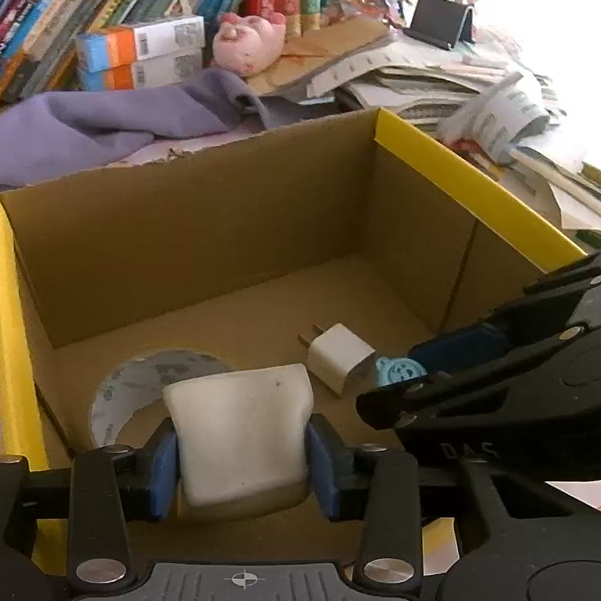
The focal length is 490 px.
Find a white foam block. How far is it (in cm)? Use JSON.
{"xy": [239, 423], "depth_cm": 14.0}
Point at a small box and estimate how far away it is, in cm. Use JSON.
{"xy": [119, 46], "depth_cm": 47.5}
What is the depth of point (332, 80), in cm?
47.5
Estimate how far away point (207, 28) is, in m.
0.534
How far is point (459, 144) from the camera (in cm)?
46.2
